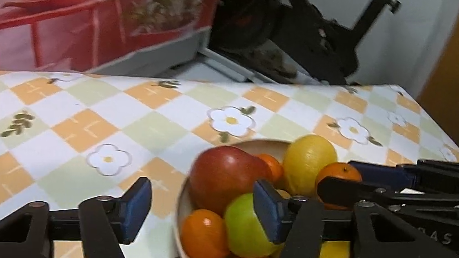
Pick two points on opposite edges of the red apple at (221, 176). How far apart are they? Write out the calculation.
Actual size ≈ 5.9 cm
Opposite edges: (192, 198), (251, 155)
Size in pixels = √((251 − 192)² + (198 − 155)²) = 73 px
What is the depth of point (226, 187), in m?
0.222
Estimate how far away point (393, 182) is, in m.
0.194
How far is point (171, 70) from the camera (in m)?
1.337
